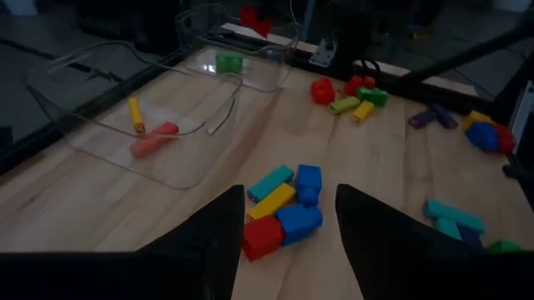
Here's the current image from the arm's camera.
fingertips to the green block at pixel (x=503, y=246), forward component along the gripper's pointing direction only?
Approx. 175mm
is the green block at pixel (x=503, y=246) left of the jaws
Write 1 for yes and 0 for no.
0
Is the red block at pixel (x=264, y=230) found on the right side of the jaws from the camera's view? Write 1 for yes and 0 for no.
0
